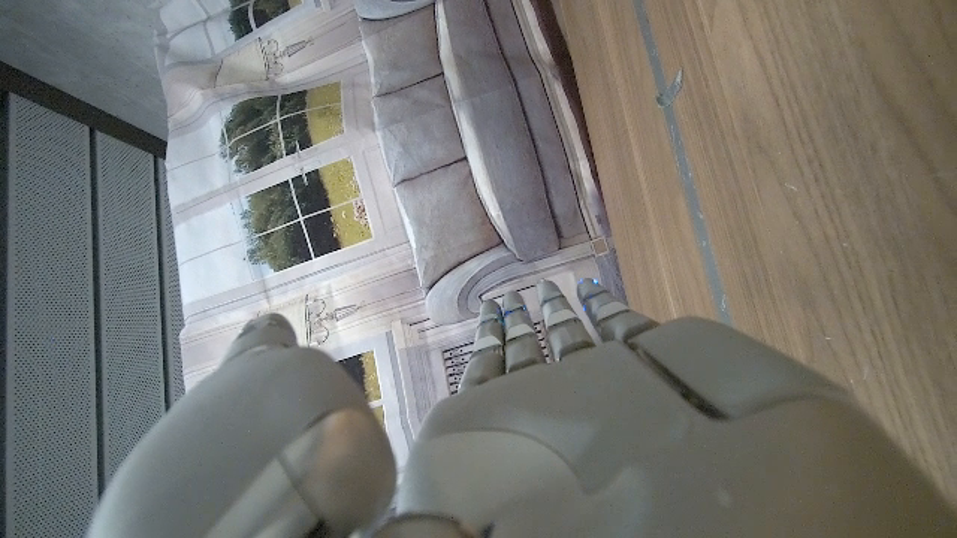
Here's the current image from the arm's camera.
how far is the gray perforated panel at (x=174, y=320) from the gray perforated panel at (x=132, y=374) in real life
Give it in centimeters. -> It comes to 21.4cm.
